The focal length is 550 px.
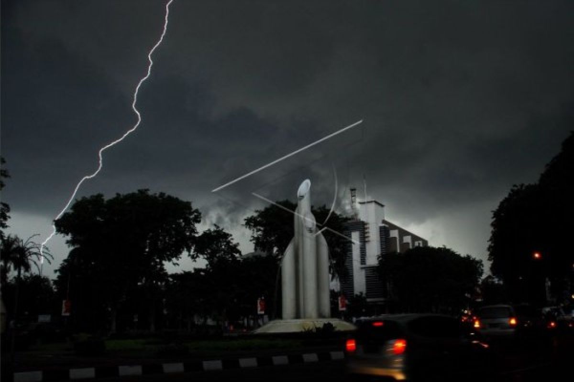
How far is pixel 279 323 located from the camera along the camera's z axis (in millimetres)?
36625

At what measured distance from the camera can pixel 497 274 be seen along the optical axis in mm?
57562

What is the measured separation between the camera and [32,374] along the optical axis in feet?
43.5

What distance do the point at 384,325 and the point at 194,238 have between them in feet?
140

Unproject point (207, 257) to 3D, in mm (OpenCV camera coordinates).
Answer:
(-7745, 6481, 54000)

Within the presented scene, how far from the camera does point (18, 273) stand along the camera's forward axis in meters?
14.9

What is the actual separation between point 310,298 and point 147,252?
62.7 ft

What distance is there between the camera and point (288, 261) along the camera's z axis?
3981 cm

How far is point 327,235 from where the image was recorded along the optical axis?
55.6m

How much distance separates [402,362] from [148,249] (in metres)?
43.1

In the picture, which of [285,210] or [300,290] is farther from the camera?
[285,210]

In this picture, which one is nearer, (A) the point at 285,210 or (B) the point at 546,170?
(B) the point at 546,170

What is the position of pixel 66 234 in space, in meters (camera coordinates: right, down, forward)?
(-19.72, 3.92, 49.41)

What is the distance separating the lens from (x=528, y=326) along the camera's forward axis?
21250 millimetres

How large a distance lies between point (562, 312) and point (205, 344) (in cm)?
2947

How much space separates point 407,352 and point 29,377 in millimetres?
9032

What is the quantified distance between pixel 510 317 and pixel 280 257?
39.1m

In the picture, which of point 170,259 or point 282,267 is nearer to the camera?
point 282,267

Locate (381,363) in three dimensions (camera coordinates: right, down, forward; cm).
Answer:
(173, 317, 1013)

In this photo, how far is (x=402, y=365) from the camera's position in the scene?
385 inches

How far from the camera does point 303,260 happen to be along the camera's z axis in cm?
3844
